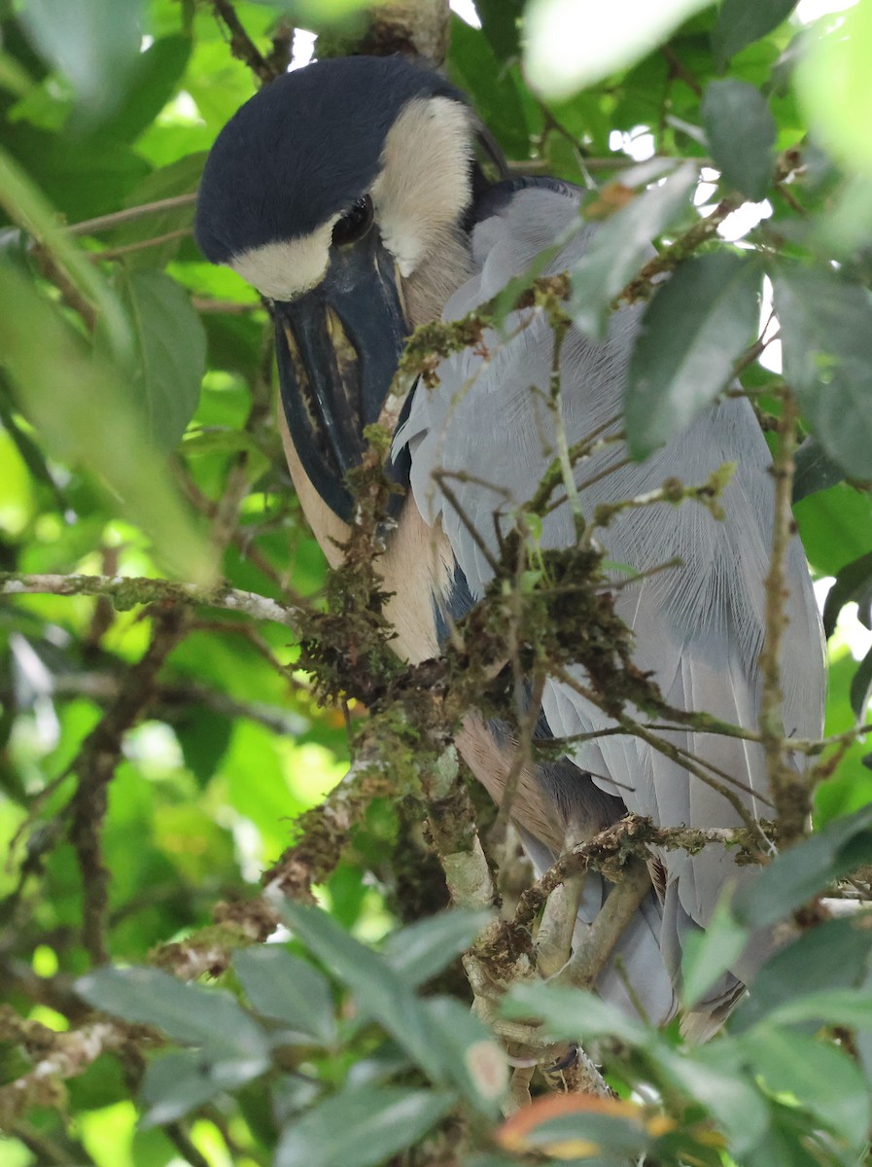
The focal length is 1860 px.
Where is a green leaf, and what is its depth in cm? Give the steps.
Pixel: (689, 344)
Edge pixels: (633, 456), (738, 256)
Size in the image = √((738 - 633)² + (456 - 256)²) = 226 px
Real size ≈ 6.5 cm
Distance from the camera = focal length · real size / size in the image = 1860 · 6.5 / 226 = 53.5 cm
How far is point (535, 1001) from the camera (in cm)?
46.8
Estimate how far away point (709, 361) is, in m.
0.53
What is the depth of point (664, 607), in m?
0.79
